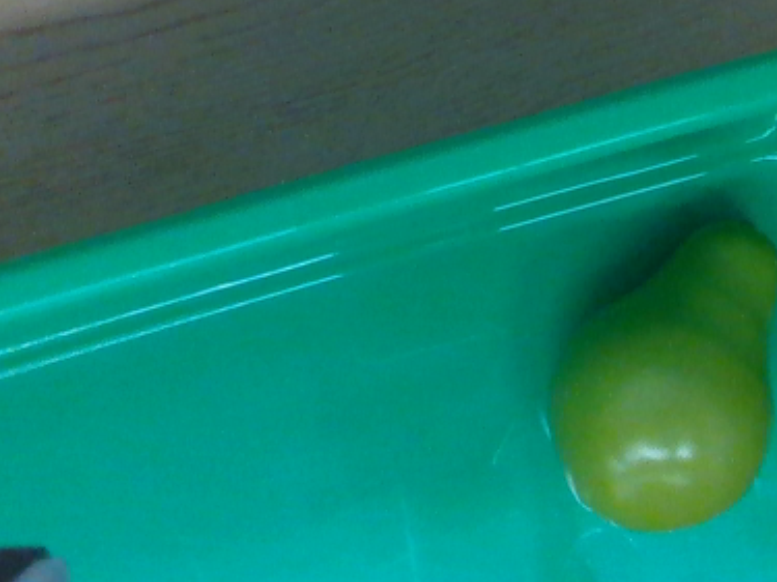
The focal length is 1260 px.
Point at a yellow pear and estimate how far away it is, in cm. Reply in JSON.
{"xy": [662, 398], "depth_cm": 34.9}
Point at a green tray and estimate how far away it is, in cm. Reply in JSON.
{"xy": [276, 390], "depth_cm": 40.2}
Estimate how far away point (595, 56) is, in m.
0.41
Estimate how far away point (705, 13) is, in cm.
41.5
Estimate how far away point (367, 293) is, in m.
0.40
